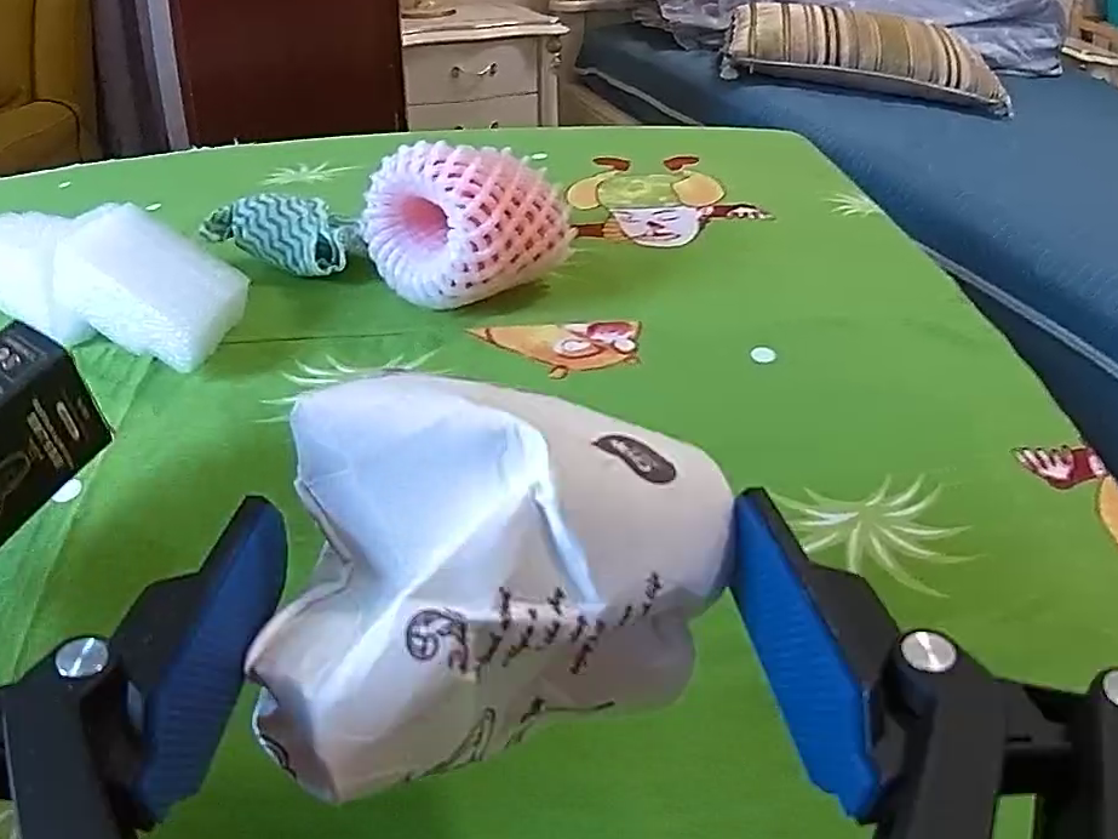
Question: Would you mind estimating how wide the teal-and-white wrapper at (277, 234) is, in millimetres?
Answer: 39 mm

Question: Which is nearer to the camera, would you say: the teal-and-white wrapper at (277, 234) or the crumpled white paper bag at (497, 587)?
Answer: The crumpled white paper bag

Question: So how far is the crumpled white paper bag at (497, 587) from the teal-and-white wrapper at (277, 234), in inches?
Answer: 12.1 in

